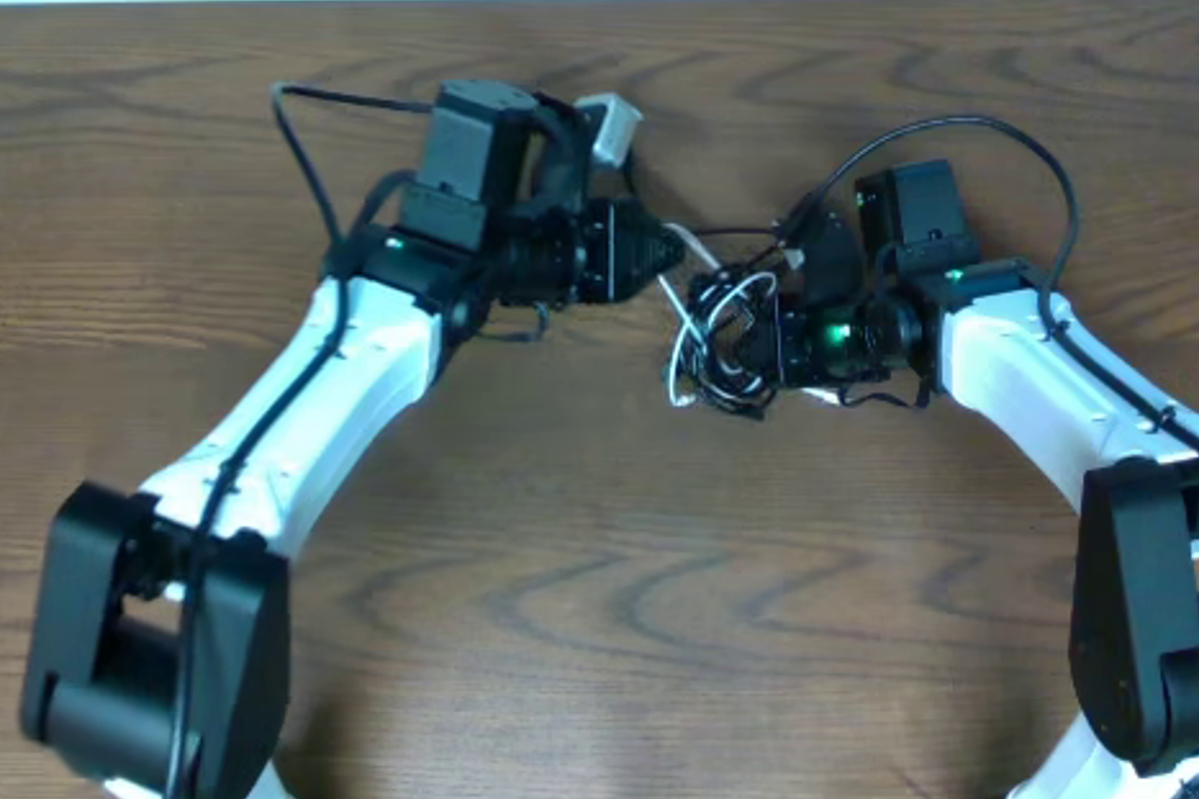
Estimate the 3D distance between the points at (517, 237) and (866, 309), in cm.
24.9
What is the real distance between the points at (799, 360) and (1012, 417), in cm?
22.6
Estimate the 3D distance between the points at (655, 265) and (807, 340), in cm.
12.4
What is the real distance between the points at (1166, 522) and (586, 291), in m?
0.36
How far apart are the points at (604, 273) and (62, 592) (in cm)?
37.4
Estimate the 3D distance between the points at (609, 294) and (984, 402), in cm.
22.3
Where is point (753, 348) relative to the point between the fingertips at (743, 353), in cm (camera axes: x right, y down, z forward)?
0.7, -0.4, -0.6
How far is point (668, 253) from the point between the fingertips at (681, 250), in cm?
1.4
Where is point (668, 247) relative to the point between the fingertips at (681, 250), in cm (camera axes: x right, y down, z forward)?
-1.0, 0.0, -1.0
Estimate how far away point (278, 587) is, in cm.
45.2
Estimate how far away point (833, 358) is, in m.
0.80
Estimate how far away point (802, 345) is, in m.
0.81
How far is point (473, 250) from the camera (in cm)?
64.7
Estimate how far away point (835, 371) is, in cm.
80.9
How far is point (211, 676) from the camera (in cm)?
45.1
